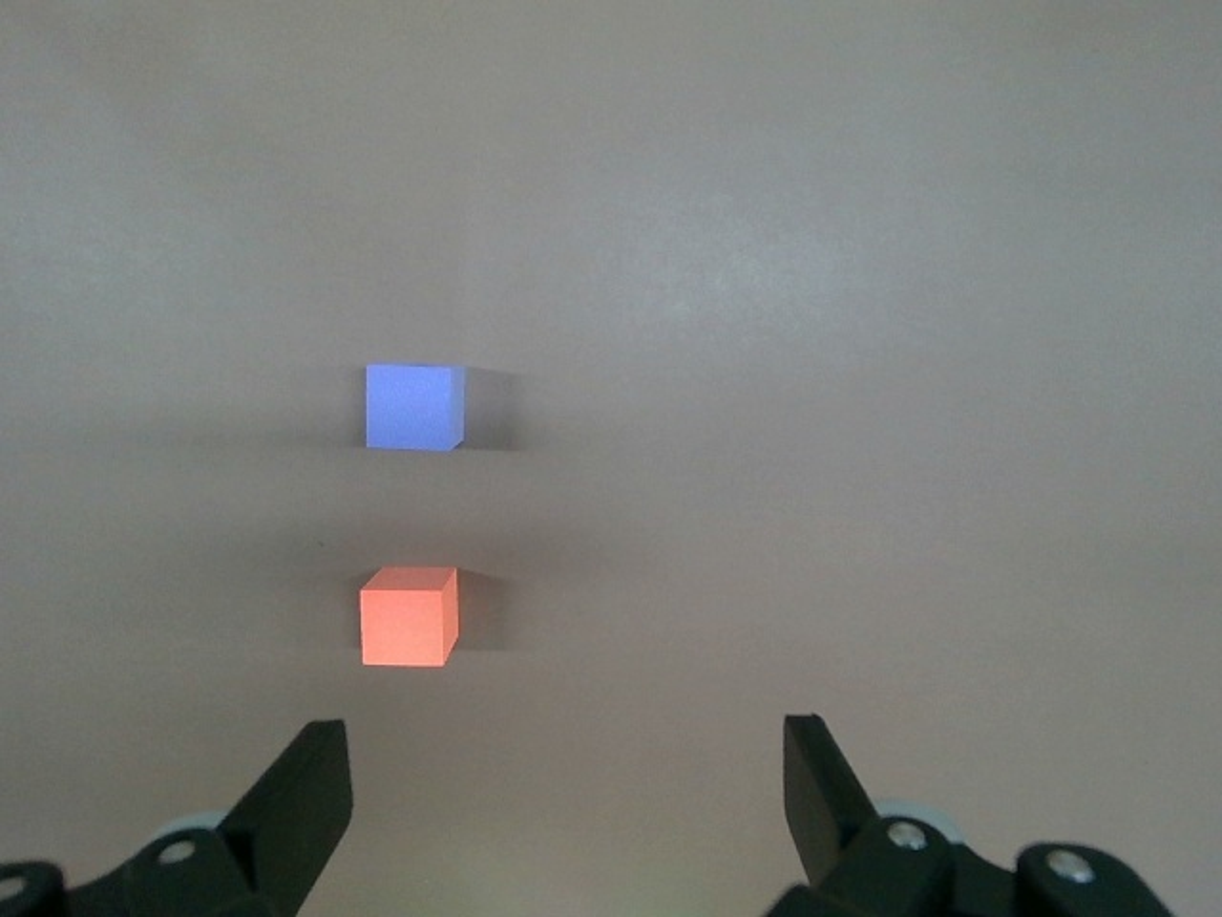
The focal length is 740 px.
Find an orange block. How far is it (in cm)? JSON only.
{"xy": [409, 602], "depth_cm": 55.2}
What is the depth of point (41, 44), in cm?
53.7
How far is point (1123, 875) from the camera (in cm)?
9.3
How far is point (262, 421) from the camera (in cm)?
58.6
